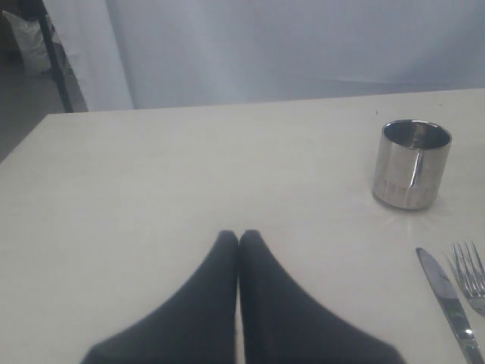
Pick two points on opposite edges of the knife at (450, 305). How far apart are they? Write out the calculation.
Actual size: about 1.7 cm
Endpoints: (442, 310), (459, 301)
Size in the image = sqrt((459 - 442)^2 + (310 - 301)^2) = 19 px
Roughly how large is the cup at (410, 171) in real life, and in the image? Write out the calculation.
Actual size: about 10.0 cm
Endpoints: (404, 209), (419, 120)
Size in the image = sqrt((419 - 404)^2 + (209 - 120)^2) = 90 px
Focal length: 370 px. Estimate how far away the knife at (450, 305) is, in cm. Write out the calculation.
Distance = focal length * actual size / size in the image = 370 * 1.7 / 19 = 33.1 cm
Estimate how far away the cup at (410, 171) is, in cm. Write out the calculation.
Distance = focal length * actual size / size in the image = 370 * 10.0 / 90 = 41.1 cm
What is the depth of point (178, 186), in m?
0.478
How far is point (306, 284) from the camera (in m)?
0.334
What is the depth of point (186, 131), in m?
0.611
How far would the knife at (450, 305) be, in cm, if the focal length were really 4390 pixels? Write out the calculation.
Distance = focal length * actual size / size in the image = 4390 * 1.7 / 19 = 392.8 cm
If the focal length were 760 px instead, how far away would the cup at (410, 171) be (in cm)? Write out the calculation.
Distance = focal length * actual size / size in the image = 760 * 10.0 / 90 = 84.4 cm
